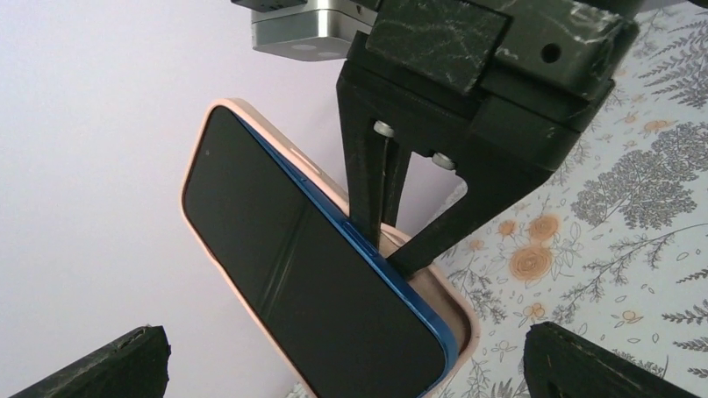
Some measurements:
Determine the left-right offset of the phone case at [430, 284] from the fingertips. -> Close to 30 mm right.
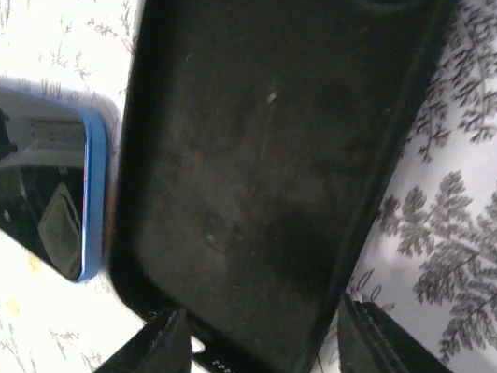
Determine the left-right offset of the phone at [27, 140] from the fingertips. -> Close to 108 mm left.
